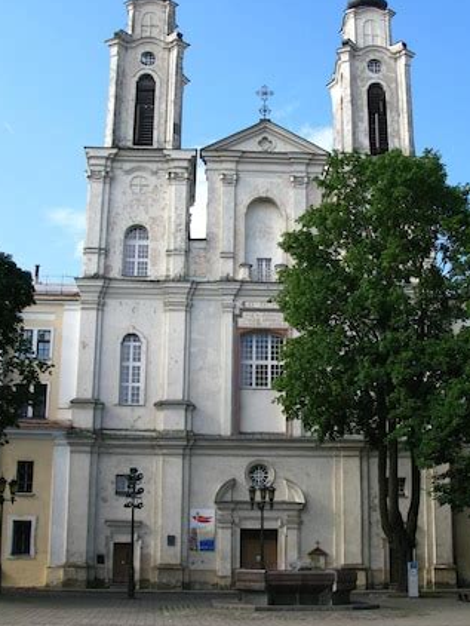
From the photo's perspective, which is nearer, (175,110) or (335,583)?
(335,583)

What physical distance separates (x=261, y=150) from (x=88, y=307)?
1049 cm

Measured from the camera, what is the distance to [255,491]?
36733mm

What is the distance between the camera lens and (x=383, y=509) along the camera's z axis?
35052 mm

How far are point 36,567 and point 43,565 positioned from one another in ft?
1.09

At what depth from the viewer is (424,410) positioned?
102ft

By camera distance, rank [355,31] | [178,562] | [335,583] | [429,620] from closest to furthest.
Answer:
[429,620] → [335,583] → [178,562] → [355,31]

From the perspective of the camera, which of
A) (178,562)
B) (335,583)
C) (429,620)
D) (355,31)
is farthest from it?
(355,31)

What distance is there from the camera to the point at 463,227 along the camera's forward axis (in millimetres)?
33652

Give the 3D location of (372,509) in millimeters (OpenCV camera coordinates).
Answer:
(5700, 8113, 40195)

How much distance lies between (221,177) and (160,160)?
2836 millimetres

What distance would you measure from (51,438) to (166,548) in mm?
6738

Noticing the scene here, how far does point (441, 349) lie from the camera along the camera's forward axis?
31.0 meters

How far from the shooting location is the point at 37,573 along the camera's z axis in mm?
40165

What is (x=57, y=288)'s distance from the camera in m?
46.0

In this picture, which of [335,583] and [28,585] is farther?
[28,585]

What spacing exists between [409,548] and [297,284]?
10198mm

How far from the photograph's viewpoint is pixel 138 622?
74.0ft

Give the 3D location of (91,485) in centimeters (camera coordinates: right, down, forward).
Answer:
(-587, 705, 4013)

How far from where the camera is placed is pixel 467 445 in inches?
1322

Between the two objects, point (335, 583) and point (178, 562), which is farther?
point (178, 562)

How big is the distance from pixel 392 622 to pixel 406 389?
1068 centimetres

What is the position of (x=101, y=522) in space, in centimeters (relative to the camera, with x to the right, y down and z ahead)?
(-540, 850, 3987)
